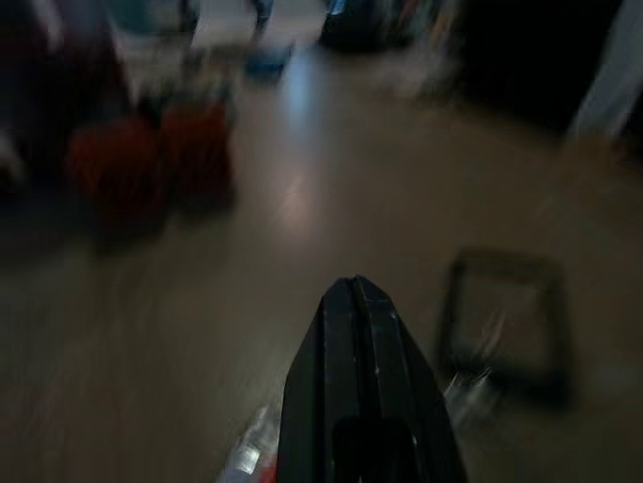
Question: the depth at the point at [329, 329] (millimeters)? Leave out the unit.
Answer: 82

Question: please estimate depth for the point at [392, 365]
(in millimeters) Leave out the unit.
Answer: 73

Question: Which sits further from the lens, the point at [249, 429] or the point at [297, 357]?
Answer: point at [249, 429]

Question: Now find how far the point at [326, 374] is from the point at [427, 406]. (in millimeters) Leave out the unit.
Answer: 20

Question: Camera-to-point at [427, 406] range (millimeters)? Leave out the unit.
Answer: 66

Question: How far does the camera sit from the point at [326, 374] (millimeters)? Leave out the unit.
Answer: 76

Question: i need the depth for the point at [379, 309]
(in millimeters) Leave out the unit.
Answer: 80

